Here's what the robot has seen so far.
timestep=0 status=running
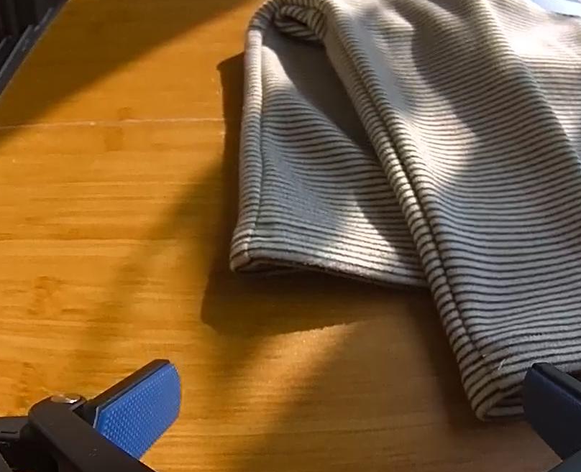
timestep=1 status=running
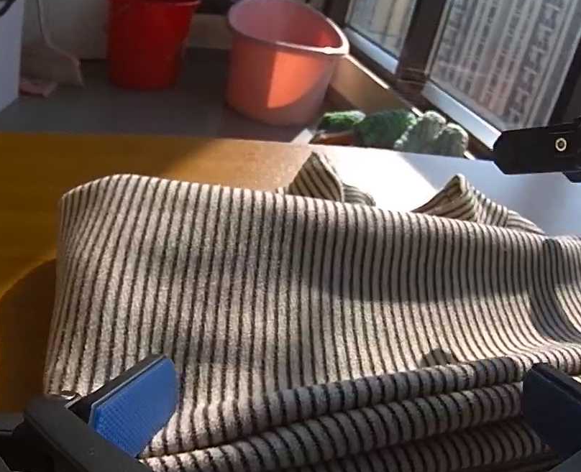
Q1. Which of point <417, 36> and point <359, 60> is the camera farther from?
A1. Point <359, 60>

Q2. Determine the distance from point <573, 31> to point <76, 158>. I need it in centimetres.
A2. 119.5 centimetres

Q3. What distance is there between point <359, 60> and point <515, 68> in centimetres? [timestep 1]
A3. 69.3 centimetres

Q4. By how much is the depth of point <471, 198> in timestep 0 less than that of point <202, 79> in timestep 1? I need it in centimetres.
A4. 169.7 centimetres

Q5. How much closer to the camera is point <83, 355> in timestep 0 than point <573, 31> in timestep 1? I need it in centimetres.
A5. 89.0 centimetres

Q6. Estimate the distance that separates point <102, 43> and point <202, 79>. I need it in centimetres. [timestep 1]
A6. 42.8 centimetres

